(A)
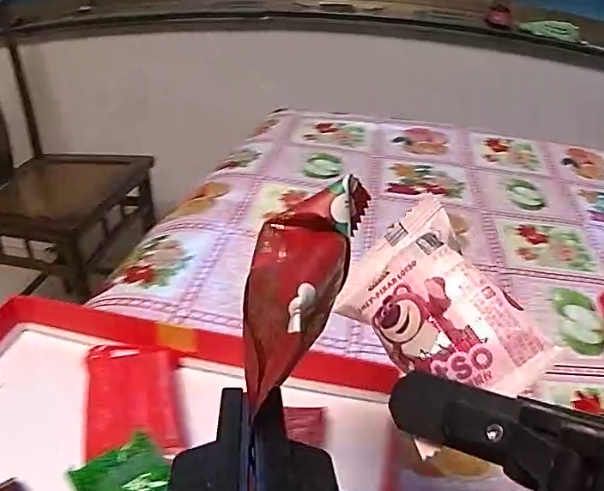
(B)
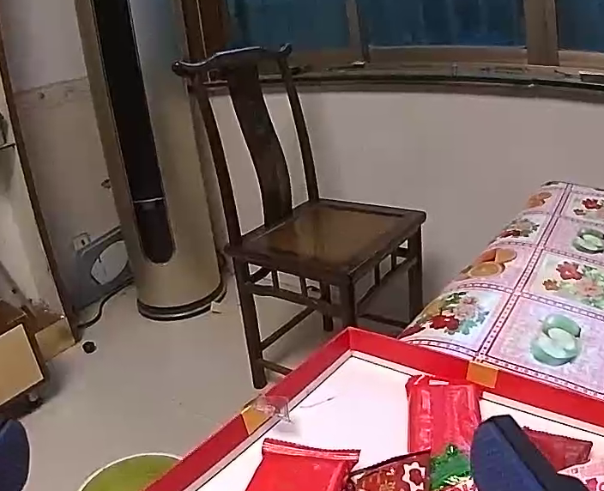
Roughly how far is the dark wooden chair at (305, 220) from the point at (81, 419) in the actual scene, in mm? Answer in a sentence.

The actual distance between the dark wooden chair at (305, 220) and the point at (81, 419) is close to 911 millimetres.

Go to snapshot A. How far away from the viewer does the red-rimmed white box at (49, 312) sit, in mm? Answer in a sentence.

Measured from the camera, the red-rimmed white box at (49, 312) is 311 millimetres away.

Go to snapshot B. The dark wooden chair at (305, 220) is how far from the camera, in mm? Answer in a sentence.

The dark wooden chair at (305, 220) appears at a camera distance of 1501 millimetres.

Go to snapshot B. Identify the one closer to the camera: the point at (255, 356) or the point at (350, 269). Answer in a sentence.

Of the point at (255, 356) and the point at (350, 269), nearest the camera position is the point at (350, 269).

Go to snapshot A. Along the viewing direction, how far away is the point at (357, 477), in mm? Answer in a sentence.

The scene depth at the point at (357, 477) is 240 millimetres.

